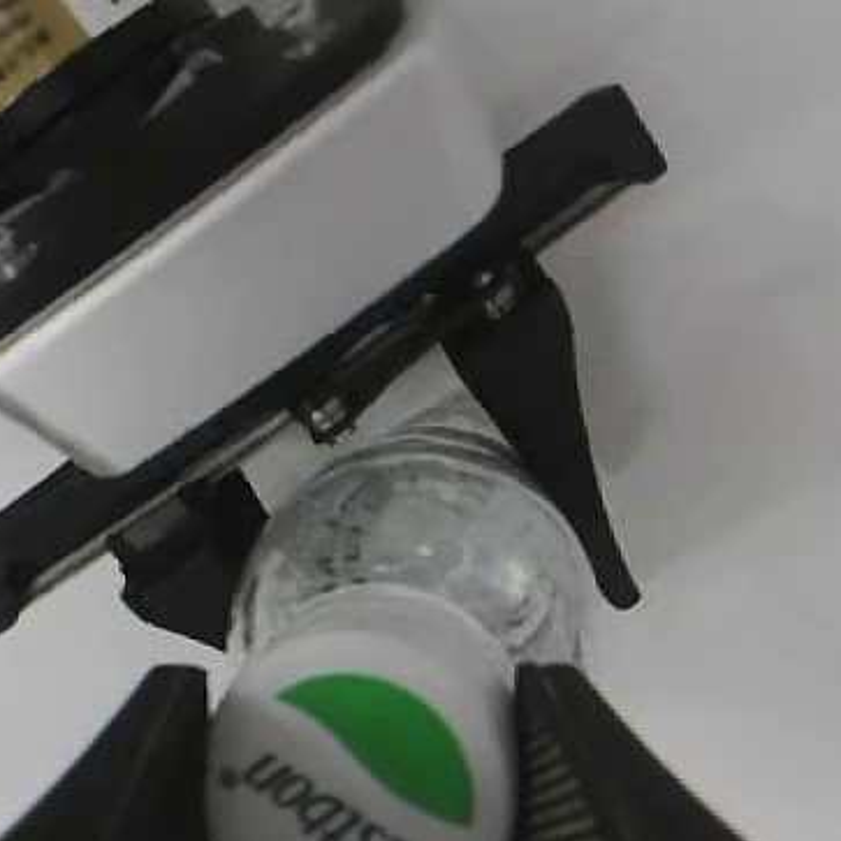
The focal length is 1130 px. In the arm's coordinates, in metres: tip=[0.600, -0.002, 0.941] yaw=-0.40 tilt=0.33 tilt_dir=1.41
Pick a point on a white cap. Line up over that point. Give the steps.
White cap: pixel (360, 800)
Spot straight below the gripper: (365, 752)
Error right in the image ≈ 0.000 m
Error up in the image ≈ -0.001 m
Image right, in the arm's axes = (cos(yaw), sin(yaw)) = (cos(-0.40), sin(-0.40)) = (0.921, -0.389)
Image up, in the arm's axes = (-sin(yaw), cos(yaw)) = (0.389, 0.921)
Move = error right × image right + error up × image up = 0.000 × (0.921, -0.389) + (-0.001) × (0.389, 0.921) = (0.000, -0.001) m
New position = tip + move = (0.600, -0.002) + (0.000, -0.001) = (0.600, -0.003) m
Distance to move = √(0.000² + (-0.001)²) = 0.001 m
Lined up before the move (within 0.02 m)? 0.001 < 0.02, so yes
